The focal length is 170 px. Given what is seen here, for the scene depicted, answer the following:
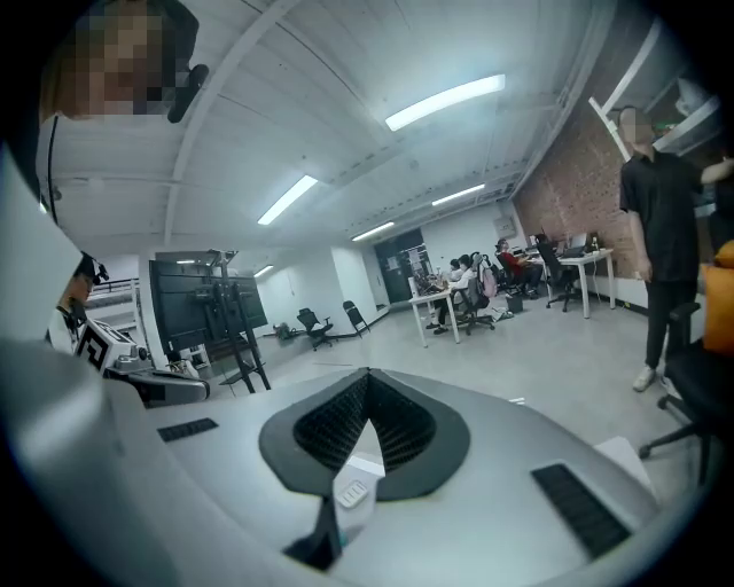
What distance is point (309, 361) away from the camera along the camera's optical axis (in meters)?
3.172

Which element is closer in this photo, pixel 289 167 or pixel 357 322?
pixel 289 167

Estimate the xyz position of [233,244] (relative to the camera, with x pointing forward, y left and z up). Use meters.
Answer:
(2.978, 2.822, 0.882)

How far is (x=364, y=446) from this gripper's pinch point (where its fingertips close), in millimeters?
1399

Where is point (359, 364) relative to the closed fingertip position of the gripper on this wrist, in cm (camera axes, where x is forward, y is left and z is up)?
(241.5, 15.8, -112.0)

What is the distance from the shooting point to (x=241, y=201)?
2.108 m

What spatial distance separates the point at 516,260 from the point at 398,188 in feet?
9.198

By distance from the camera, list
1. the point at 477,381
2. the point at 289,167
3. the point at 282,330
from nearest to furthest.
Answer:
1. the point at 477,381
2. the point at 289,167
3. the point at 282,330

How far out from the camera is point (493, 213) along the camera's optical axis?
154.49 inches

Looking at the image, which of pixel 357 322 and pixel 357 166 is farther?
pixel 357 322

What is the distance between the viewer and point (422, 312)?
15.358 feet

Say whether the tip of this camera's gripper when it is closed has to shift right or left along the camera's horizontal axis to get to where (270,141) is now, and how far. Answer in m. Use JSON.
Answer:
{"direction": "left", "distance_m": 1.065}

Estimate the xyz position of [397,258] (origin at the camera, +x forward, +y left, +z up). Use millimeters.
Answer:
(5288, -839, 901)

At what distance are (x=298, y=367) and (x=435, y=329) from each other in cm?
260.6

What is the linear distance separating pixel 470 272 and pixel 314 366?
9.867 feet

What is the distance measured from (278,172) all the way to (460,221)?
14.657 feet

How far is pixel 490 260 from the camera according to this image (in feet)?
13.706

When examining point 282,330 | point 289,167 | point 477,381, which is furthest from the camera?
point 282,330

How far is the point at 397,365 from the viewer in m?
2.159

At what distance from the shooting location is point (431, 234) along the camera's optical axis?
15.497 feet

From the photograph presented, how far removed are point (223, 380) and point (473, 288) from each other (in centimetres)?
439.3

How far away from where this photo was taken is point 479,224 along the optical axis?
4111mm

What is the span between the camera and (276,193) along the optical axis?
2276 mm

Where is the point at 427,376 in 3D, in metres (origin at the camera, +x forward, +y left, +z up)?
(1.687, -0.609, -0.955)

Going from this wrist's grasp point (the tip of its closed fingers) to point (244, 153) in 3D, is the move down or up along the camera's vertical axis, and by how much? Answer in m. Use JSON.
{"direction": "up", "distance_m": 1.534}

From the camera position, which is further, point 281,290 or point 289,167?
point 281,290

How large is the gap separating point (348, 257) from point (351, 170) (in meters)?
2.677
